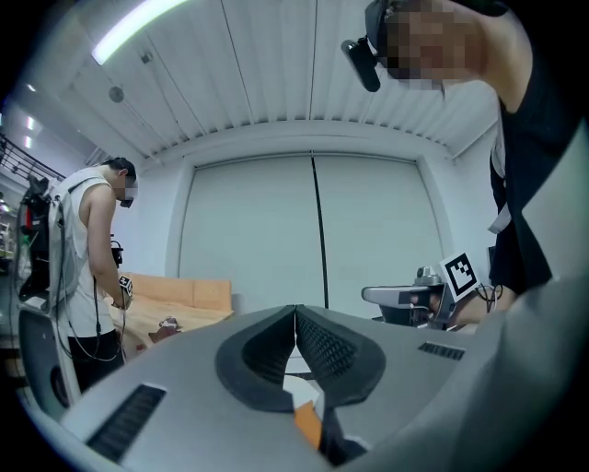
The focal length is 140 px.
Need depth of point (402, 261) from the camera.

1.38 metres

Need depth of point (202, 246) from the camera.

1.48 metres

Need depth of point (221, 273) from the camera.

1.41 metres

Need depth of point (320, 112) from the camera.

1.39 metres

